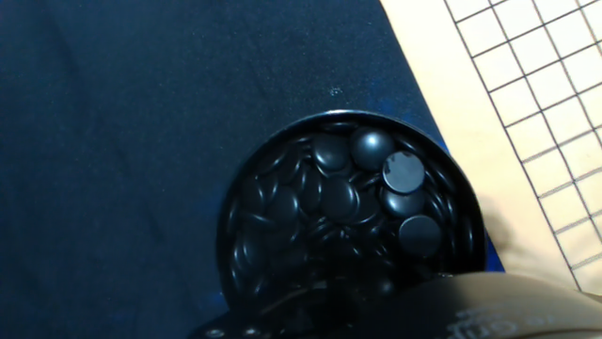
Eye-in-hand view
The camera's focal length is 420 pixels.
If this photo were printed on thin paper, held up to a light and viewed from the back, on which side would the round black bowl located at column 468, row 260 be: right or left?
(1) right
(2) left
(2) left
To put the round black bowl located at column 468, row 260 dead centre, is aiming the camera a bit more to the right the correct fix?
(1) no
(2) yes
(2) yes
